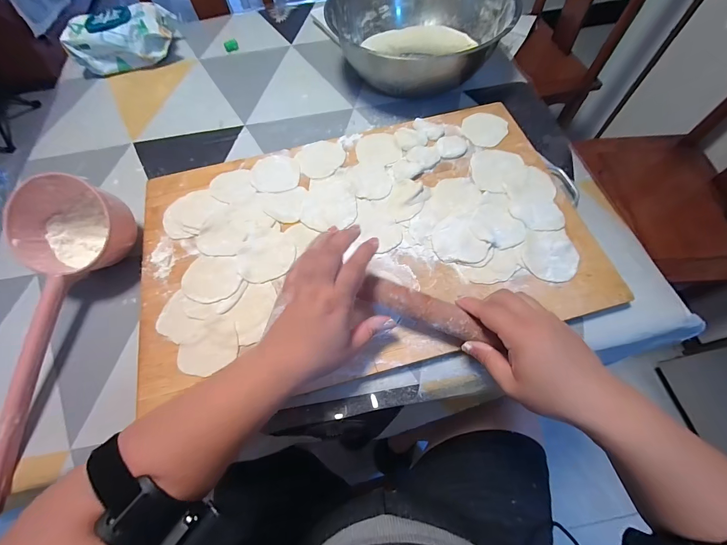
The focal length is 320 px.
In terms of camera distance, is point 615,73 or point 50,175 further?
point 615,73

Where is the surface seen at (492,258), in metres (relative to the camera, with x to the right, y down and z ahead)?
(0.155, -0.017, 0.379)

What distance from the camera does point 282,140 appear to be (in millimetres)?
513

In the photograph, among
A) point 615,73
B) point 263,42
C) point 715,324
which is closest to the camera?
point 263,42

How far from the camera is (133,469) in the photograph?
213 mm

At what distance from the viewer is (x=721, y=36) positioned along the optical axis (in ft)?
2.633

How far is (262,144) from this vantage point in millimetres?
511

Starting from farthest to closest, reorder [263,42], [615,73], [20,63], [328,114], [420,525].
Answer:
1. [20,63]
2. [615,73]
3. [263,42]
4. [328,114]
5. [420,525]

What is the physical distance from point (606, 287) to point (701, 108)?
3.206 ft

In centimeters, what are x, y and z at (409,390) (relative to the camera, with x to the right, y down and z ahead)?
(4.9, 12.8, 34.3)

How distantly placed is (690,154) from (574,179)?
754 mm

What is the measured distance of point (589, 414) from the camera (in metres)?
0.239

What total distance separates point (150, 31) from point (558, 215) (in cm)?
75.6

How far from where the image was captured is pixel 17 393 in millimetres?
326

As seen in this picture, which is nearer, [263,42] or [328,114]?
[328,114]

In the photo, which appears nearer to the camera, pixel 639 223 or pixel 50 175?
pixel 50 175

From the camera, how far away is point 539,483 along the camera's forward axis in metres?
0.460

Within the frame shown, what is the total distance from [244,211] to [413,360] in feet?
0.948

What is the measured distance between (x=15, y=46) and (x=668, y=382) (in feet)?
9.854

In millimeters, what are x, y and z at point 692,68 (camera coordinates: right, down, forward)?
(924, -574, 884)

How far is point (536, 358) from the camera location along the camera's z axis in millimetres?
252

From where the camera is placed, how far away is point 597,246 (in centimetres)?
38.4

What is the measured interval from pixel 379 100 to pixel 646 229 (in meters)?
0.725
